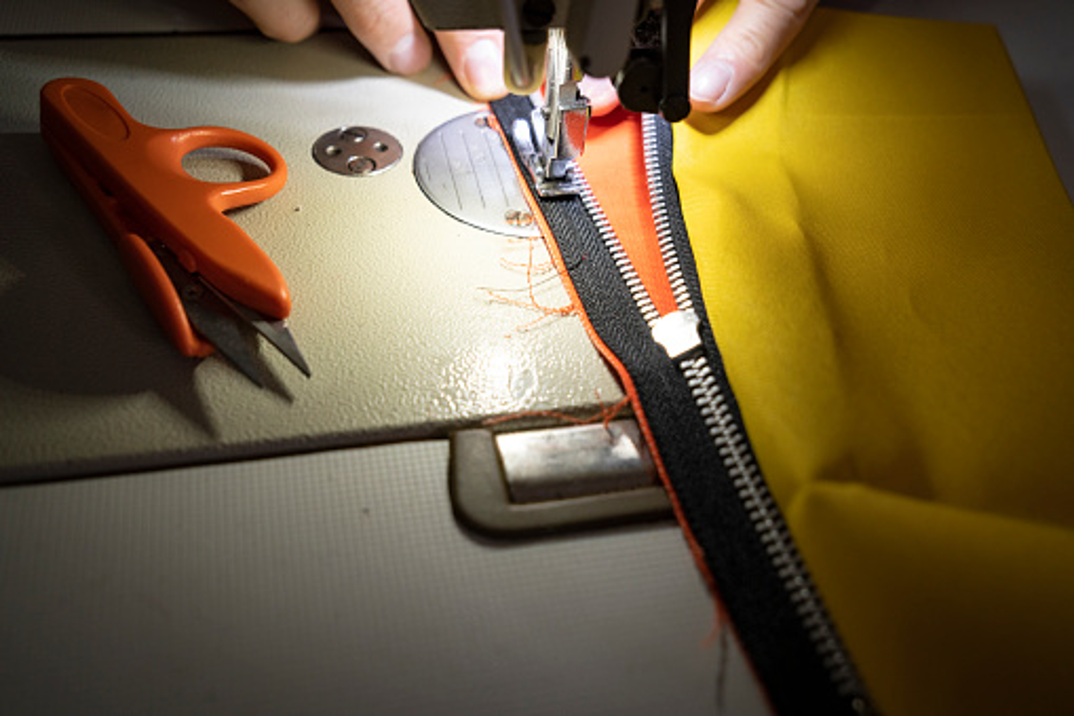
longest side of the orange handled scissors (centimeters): 10.2
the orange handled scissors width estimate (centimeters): 5.0
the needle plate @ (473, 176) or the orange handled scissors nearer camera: orange handled scissors
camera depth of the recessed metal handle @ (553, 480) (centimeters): 22.7
